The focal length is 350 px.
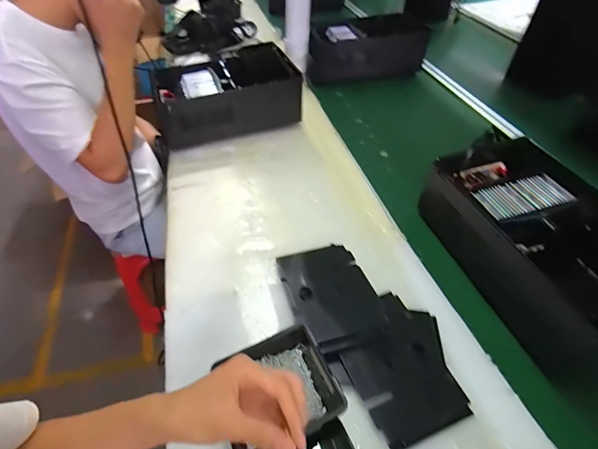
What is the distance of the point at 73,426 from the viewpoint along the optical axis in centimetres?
32.5

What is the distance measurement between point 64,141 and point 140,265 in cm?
56.2

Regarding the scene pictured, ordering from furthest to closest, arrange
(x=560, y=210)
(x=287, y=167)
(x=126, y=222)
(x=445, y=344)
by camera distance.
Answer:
(x=126, y=222), (x=287, y=167), (x=560, y=210), (x=445, y=344)

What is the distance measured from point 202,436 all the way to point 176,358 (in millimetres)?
228

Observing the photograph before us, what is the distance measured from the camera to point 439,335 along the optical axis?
21.05 inches

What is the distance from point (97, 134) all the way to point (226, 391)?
0.629 metres

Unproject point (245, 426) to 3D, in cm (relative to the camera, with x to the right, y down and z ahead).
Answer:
(-4.7, 17.2, 29.6)

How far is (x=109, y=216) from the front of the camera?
0.946 m

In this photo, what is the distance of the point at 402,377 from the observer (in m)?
0.483

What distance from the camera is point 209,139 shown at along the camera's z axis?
2.978 ft

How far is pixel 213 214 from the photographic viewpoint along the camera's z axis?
72.7 cm

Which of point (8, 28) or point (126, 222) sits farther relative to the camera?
point (126, 222)

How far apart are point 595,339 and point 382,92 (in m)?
0.862

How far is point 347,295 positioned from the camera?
547mm

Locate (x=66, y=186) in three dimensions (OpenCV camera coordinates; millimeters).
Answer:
(-616, -102, 876)

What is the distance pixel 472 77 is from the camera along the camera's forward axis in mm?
1678

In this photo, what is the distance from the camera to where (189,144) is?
0.902 metres

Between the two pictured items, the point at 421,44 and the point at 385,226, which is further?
the point at 421,44

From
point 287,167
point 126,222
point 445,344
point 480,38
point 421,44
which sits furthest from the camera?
point 480,38

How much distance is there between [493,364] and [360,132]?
65.3 centimetres

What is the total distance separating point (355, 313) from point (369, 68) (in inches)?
35.48

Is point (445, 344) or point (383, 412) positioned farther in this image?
point (445, 344)

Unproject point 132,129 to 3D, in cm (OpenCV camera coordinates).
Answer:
(-36.9, -21.0, 74.7)
